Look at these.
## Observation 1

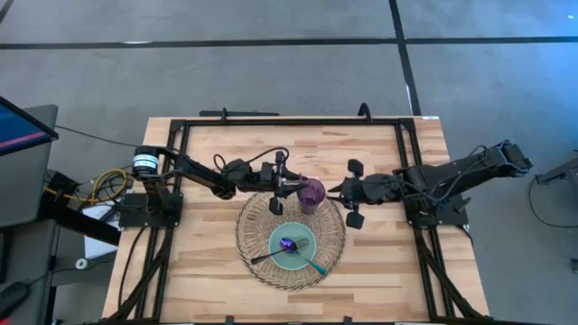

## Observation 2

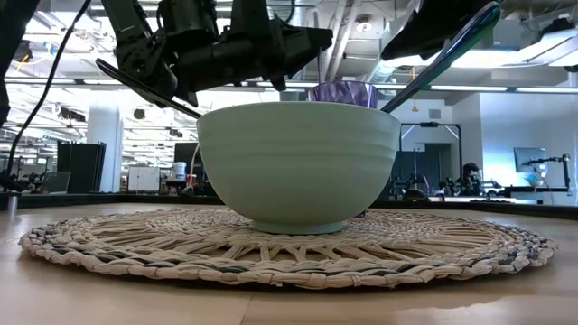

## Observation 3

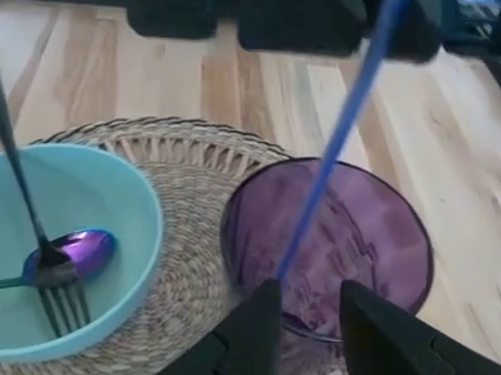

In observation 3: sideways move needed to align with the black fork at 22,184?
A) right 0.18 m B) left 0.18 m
B) left 0.18 m
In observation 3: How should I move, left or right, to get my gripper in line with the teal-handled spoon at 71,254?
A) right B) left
B) left
